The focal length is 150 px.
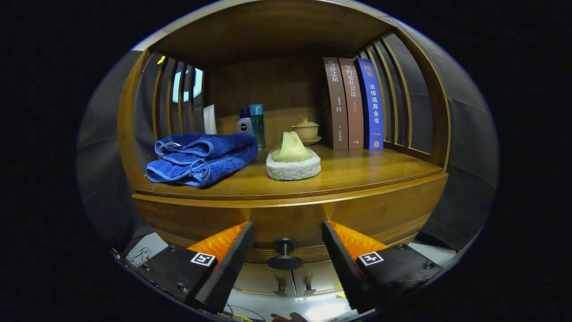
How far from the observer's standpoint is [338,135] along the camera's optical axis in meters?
0.31

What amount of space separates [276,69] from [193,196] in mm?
488

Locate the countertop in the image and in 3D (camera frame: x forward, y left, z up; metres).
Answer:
(358, 172), at (0.178, -0.090, -0.008)

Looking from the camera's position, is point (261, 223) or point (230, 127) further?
point (230, 127)

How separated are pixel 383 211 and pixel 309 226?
85mm

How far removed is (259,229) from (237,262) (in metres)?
0.05

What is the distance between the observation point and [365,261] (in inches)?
2.27

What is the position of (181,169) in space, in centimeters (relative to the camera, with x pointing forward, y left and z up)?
(16.6, 15.2, -0.4)

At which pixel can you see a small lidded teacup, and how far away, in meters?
[306, 129], 0.363 meters

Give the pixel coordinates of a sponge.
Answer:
[293,167]

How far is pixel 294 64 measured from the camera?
378 millimetres

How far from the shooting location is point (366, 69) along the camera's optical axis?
0.23 metres

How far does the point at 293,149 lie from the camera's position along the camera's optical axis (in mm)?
179

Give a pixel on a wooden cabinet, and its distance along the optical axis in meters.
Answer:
[286,210], 0.127 meters

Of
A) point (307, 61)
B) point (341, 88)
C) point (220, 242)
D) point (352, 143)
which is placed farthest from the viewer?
point (307, 61)

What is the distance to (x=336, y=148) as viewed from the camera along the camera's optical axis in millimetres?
316

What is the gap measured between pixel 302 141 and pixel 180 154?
28.7cm

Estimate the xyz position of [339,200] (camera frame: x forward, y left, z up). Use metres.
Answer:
(0.126, -0.046, -0.035)

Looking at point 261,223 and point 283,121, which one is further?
point 283,121

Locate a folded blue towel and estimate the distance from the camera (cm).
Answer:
(200,156), 18.5 cm

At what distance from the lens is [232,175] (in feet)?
0.66

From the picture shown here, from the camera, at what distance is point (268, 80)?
400mm
